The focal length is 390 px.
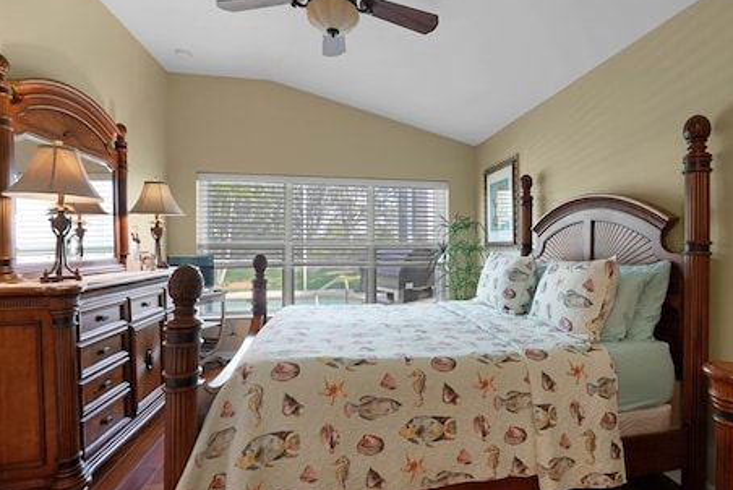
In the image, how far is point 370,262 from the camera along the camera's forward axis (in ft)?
15.3

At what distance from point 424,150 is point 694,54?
9.65 ft

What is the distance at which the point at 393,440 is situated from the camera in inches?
56.8

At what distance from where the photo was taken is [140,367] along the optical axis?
2.70 metres

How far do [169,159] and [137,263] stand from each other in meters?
1.35

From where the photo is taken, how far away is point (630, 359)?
65.0 inches

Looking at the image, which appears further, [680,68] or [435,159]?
[435,159]

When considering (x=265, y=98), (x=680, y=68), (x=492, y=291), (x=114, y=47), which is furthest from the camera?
(x=265, y=98)

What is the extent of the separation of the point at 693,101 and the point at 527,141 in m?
1.63

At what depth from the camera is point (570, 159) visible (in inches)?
111

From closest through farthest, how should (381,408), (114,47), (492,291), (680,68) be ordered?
(381,408) → (680,68) → (492,291) → (114,47)

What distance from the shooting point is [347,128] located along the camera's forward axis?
176 inches

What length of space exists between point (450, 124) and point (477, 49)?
1.46 meters

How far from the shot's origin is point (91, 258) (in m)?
2.83

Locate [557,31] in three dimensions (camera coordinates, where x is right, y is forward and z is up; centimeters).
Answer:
(119, 231, 132)

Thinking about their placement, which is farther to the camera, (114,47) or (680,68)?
(114,47)

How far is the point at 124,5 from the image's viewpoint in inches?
124

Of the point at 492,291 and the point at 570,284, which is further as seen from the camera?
the point at 492,291

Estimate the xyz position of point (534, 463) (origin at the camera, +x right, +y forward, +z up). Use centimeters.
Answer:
(67, 148, -86)

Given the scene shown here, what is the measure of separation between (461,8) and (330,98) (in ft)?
7.42

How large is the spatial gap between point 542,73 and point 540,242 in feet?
4.19

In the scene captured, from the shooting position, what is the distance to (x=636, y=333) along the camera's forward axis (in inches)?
71.8

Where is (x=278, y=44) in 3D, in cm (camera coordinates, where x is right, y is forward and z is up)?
(-71, 346, 169)
